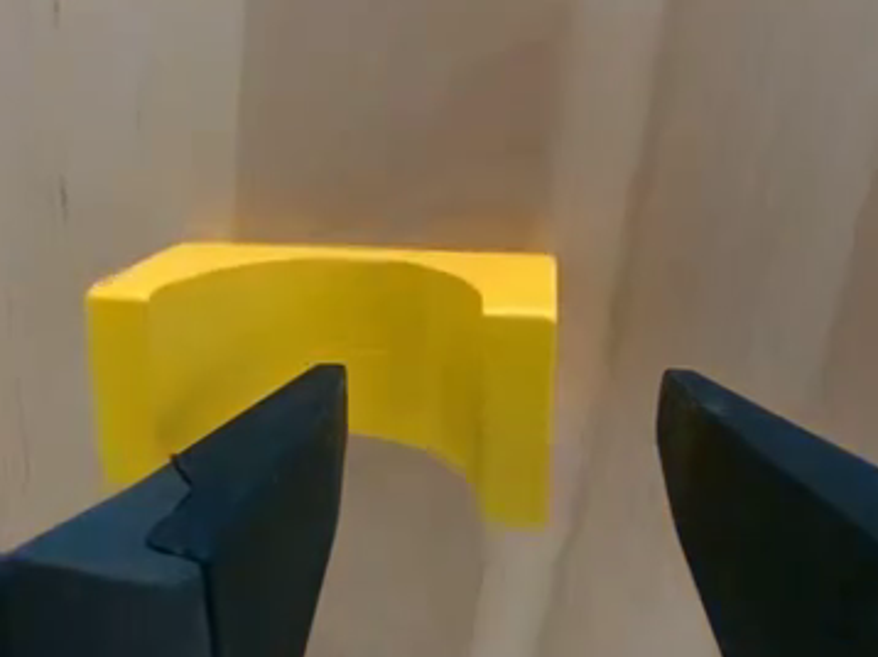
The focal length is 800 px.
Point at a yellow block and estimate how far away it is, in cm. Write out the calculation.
Pixel: (221, 317)
Endpoints: (93, 374), (549, 391)
Size in the image = √((549 − 93)² + (391 − 374)²) = 456 px
Actual size ≈ 6.2 cm
Depth = focal length × actual size ÷ size in the image = 800 × 6.2 ÷ 456 = 10.9 cm
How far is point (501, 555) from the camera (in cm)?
13.8
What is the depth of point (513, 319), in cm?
10.0
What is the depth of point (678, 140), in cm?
12.0
